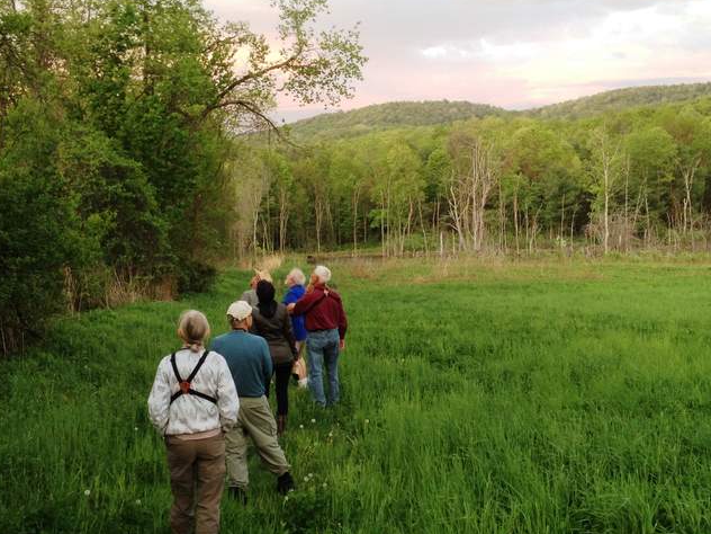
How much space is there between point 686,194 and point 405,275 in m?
55.8

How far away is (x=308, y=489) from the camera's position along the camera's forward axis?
5413mm

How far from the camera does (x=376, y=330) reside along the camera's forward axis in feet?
51.1

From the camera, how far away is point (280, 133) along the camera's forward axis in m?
26.3

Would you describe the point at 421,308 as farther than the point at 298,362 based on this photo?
Yes

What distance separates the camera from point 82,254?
12.5 meters

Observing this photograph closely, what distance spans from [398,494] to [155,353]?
7482mm

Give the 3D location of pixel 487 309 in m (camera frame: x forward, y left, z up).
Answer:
(21.00, -4.57, -1.46)

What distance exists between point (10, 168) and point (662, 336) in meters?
14.6

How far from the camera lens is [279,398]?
773 centimetres

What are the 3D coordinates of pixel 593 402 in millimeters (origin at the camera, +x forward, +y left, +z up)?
(8401, -3265, -1865)

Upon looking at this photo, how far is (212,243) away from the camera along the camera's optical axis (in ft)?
94.1

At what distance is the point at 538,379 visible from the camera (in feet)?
32.0

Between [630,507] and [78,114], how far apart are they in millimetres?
20593

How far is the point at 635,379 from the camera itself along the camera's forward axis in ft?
31.3

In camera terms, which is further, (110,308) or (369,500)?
(110,308)

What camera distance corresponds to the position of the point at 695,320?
16681mm

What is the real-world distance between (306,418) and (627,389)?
4.76m

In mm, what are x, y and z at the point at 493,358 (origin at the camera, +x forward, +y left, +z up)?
(11809, -2672, -1787)

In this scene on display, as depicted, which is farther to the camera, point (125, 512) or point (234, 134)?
point (234, 134)

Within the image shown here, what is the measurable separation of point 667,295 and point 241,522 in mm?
25248

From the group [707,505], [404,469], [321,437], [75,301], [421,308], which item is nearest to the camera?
[707,505]

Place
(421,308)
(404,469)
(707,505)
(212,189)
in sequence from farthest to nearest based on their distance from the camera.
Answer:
1. (212,189)
2. (421,308)
3. (404,469)
4. (707,505)
